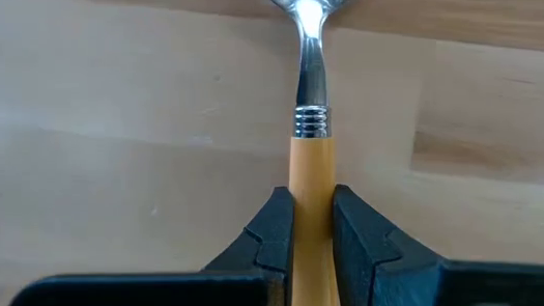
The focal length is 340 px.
Give me the direct distance from the spot at 223,211 to the spoon near 311,80. (Unit: centimetres) 5.5 cm
Need depth of the spot at 355,16 from the camera. (Unit: centimetres) 10.9 cm
Is the spoon near 311,80 in excess of 20 cm from the lens? no
Range to the spot at 308,186 in centimetres? 9.8 cm
Distance of the spot at 137,165 from camera < 7 cm? no
Can you tell how far the spot at 462,173 is from the camera in centimetres? 11.5 cm
If I'm looking through this camera, how far away is the spot at 192,10 in centimetres? 11.1 cm
